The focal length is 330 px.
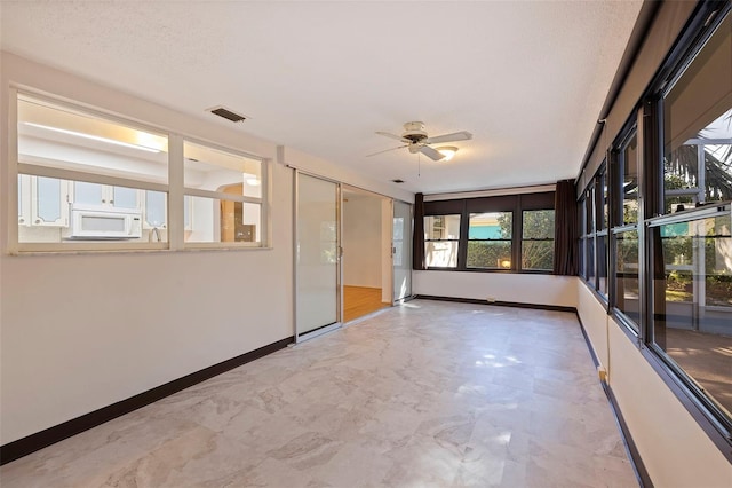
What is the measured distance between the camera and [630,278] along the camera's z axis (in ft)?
7.59

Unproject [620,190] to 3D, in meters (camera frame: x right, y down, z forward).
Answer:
(2.05, -0.43, 2.63)

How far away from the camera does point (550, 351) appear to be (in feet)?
12.4

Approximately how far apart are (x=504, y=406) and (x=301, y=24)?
9.48ft

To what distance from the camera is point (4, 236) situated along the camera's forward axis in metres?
1.93

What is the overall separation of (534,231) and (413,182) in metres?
2.56

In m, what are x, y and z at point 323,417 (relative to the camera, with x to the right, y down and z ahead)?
(-0.31, 1.26, 2.37)

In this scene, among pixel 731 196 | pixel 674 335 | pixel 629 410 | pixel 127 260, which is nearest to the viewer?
pixel 731 196

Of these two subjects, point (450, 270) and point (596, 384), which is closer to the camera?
point (596, 384)

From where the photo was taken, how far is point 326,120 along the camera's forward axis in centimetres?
301

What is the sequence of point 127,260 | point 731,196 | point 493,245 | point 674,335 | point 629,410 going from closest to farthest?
point 731,196 < point 674,335 < point 629,410 < point 127,260 < point 493,245

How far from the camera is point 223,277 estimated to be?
3225 mm

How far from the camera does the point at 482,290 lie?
6.62 meters

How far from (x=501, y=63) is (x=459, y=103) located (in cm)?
58

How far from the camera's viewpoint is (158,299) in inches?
105

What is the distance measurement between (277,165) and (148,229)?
1.57 meters

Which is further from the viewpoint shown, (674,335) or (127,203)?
(127,203)

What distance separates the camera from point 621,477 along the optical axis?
1742 mm

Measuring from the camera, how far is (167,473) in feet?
5.93

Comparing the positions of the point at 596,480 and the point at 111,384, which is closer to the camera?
the point at 596,480

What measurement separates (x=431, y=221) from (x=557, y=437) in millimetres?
5561

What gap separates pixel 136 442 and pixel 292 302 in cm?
210

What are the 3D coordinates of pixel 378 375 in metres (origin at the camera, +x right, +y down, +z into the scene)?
(0.12, 1.25, 3.12)
